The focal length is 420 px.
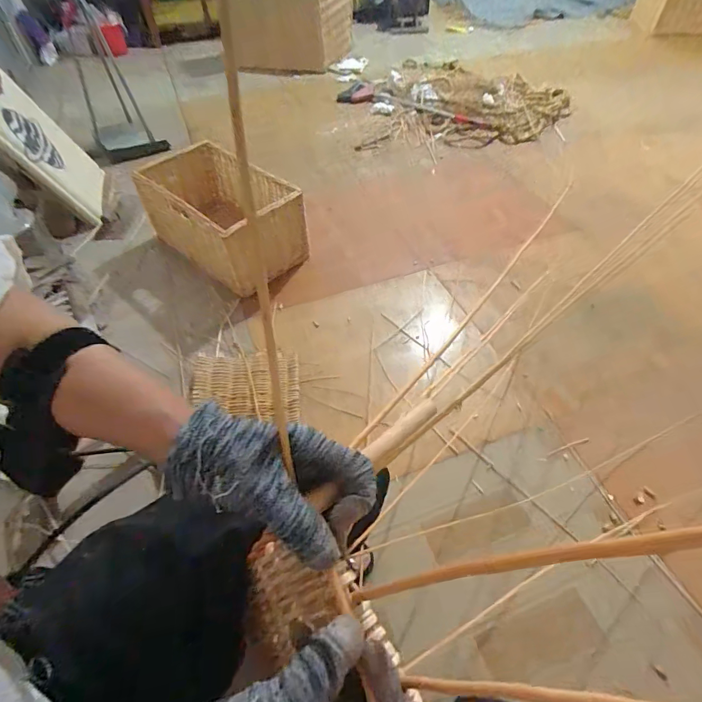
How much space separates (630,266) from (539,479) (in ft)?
2.807

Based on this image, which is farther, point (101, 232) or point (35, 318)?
point (101, 232)

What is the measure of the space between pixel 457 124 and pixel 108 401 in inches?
75.44

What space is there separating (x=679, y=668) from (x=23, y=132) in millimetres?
1926

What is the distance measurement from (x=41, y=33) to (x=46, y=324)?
2.411 meters

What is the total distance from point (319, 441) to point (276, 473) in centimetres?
3.6

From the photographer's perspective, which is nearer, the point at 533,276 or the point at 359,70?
the point at 533,276

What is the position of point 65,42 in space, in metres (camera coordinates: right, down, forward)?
(-1.267, -1.370, 1.844)

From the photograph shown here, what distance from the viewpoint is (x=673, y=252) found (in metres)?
1.349

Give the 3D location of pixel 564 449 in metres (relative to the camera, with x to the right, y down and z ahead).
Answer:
(0.459, 0.211, 0.895)

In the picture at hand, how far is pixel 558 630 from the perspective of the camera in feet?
2.292

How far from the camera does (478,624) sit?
0.708 meters

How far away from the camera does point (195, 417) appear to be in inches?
9.72

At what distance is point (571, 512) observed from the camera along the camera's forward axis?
0.821m

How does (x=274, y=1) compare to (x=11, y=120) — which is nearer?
(x=11, y=120)

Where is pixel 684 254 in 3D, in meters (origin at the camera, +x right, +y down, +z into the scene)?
(1.079, -0.313, 1.346)

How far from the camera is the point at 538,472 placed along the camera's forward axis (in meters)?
0.864

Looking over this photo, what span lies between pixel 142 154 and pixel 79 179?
396 mm

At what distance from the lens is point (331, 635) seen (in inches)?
8.43

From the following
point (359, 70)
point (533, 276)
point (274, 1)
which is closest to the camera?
point (533, 276)

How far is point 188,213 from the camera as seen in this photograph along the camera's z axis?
1.084 meters

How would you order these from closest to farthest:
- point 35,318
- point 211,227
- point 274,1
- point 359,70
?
point 35,318
point 211,227
point 274,1
point 359,70

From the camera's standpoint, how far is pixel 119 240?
1.355 metres
